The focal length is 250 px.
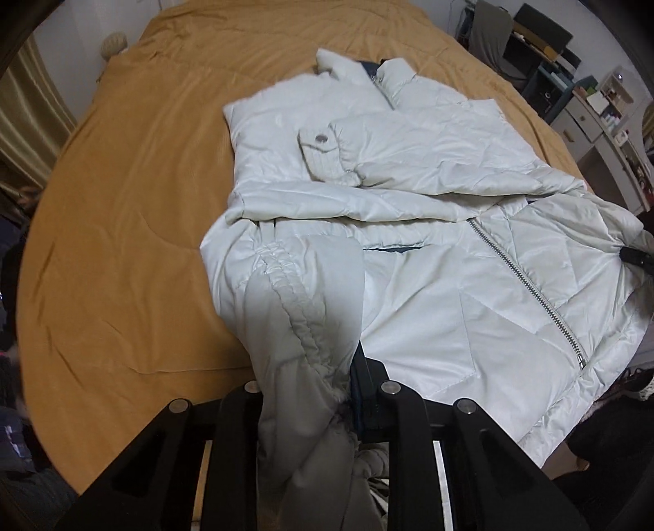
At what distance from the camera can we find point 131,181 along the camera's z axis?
0.309 meters

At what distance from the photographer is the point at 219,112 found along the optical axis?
14.65 inches

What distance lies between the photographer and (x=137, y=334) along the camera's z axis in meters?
0.233

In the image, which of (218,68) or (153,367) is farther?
(218,68)

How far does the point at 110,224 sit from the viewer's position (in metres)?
0.282

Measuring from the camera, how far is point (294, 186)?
0.209 metres

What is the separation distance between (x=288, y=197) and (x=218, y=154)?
0.734 ft

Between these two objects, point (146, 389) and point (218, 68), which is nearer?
point (146, 389)

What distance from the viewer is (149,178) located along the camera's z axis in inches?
12.34

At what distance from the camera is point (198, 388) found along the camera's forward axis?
22.3 centimetres

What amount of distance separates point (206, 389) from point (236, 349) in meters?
0.057

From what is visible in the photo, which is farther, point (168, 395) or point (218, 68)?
point (218, 68)

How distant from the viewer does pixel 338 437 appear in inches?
2.88

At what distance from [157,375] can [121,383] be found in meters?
0.061

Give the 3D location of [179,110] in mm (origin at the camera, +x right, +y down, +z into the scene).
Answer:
(-298, -333, 374)

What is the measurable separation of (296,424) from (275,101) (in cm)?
41.6

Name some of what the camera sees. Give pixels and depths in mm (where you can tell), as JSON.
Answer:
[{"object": "white puffer jacket", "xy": [429, 286]}, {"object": "tan bedspread", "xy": [143, 204], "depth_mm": 298}]

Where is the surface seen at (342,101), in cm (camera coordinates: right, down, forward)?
(3.0, -27.9, 34.3)
